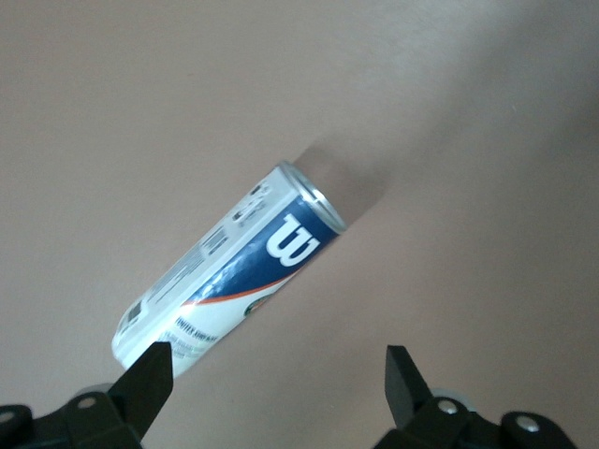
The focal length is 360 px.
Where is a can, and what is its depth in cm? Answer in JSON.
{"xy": [229, 282], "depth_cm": 26.6}
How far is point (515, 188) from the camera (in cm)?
30.2
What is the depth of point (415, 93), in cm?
30.0
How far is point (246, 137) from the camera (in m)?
0.32
